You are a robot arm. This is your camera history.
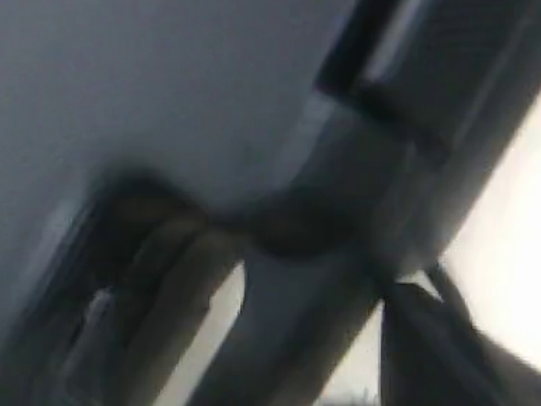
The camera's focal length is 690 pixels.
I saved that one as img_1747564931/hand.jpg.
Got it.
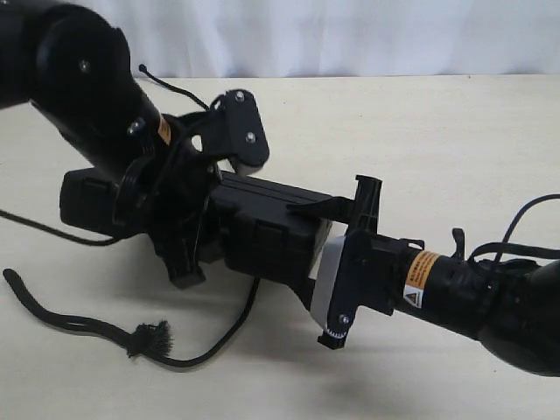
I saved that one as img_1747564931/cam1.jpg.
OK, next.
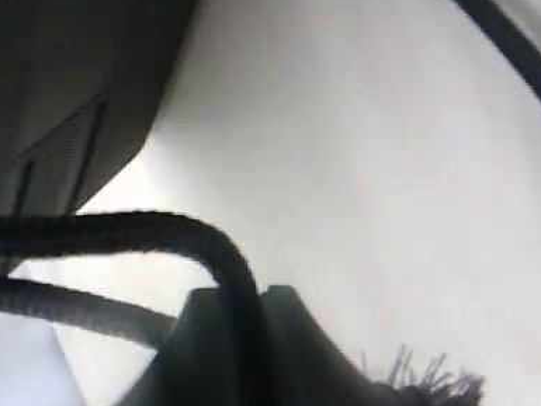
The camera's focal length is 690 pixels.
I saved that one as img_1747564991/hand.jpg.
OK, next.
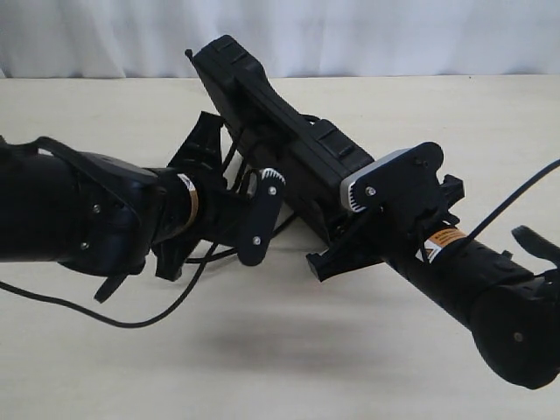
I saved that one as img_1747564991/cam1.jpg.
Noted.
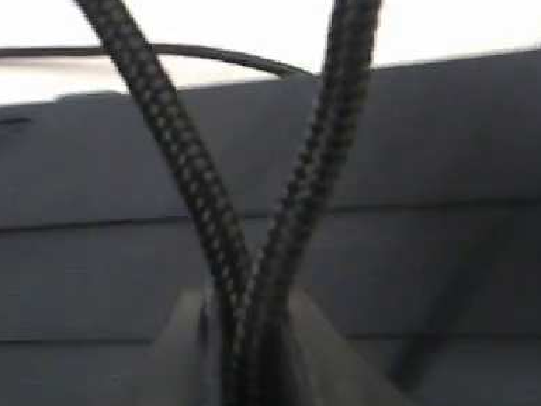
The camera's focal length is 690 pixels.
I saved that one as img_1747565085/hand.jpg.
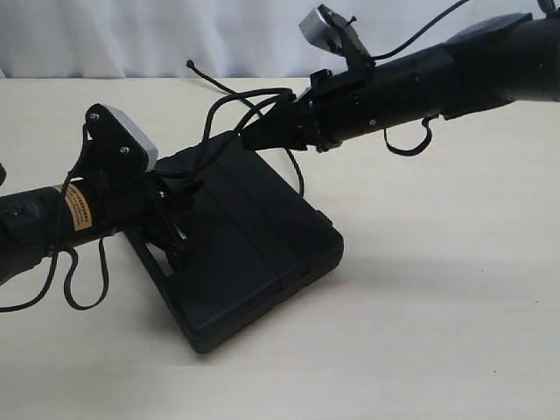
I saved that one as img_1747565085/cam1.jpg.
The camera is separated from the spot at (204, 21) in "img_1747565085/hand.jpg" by 356 mm.
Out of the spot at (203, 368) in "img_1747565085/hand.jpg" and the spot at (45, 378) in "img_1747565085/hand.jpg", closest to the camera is the spot at (203, 368) in "img_1747565085/hand.jpg".
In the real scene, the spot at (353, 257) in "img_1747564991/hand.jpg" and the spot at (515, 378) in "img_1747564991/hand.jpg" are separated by 69 mm, point to point.
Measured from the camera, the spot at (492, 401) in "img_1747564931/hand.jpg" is 79 mm away.
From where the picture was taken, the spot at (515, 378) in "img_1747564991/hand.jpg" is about 237 mm away.
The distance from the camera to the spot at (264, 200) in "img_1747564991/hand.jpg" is 289 mm.
